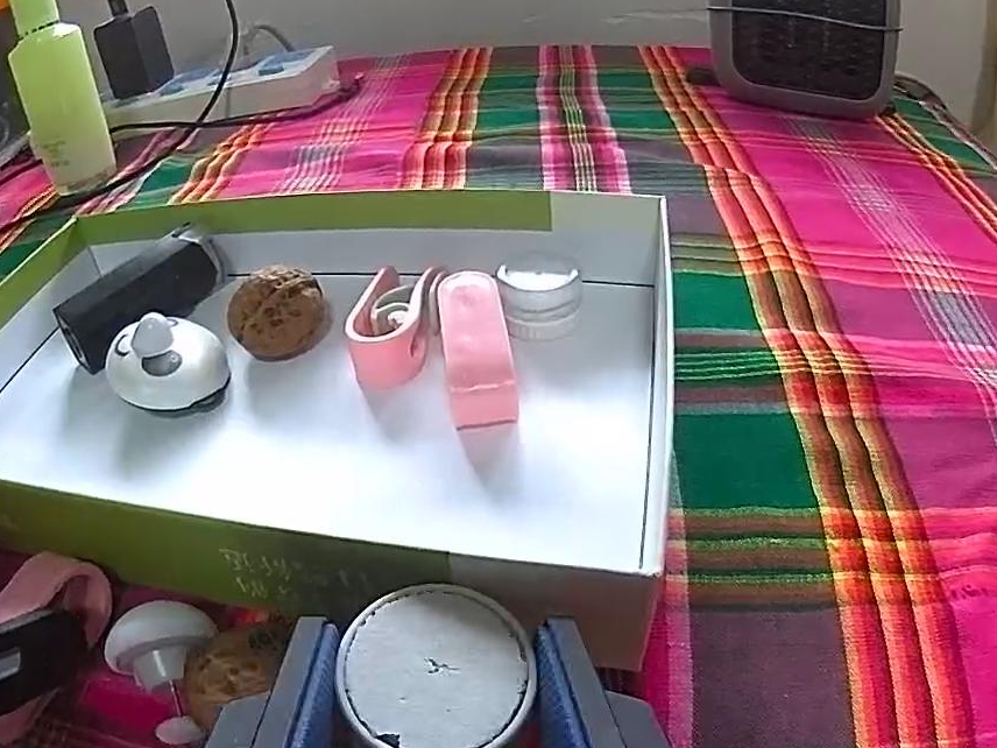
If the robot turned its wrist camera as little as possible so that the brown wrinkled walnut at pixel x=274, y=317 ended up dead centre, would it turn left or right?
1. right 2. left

2

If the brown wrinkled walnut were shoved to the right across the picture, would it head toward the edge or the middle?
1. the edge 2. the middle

2

